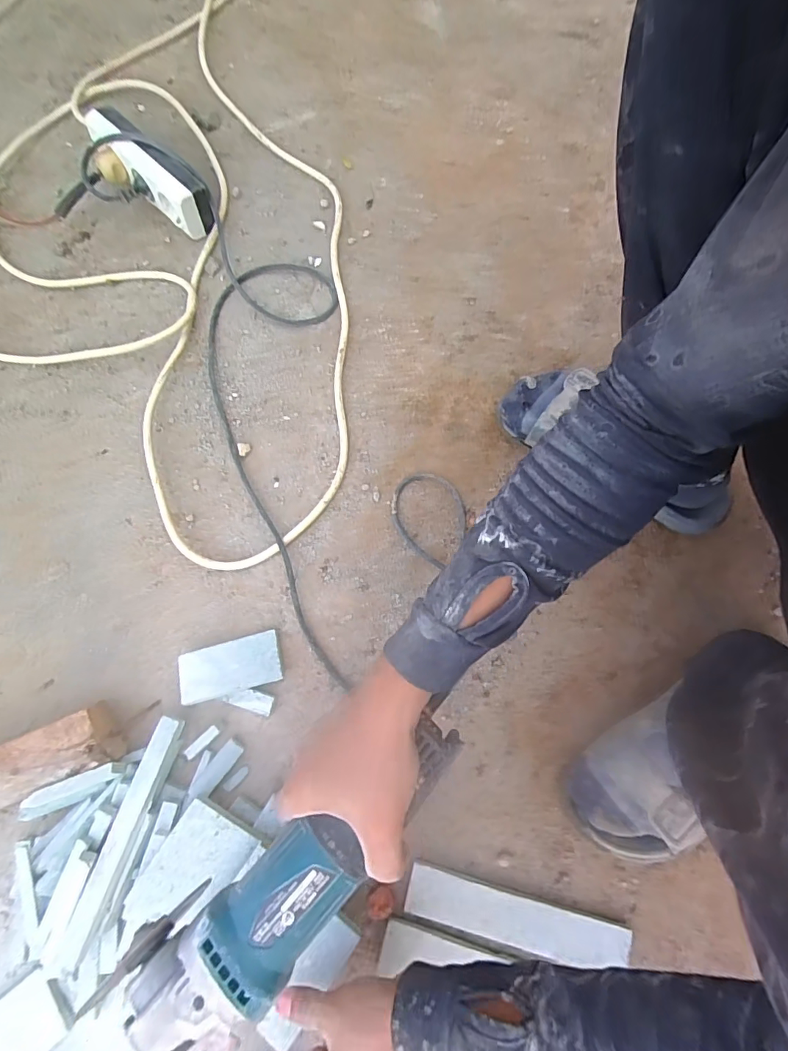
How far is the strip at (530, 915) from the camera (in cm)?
42.9
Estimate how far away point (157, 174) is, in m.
0.59
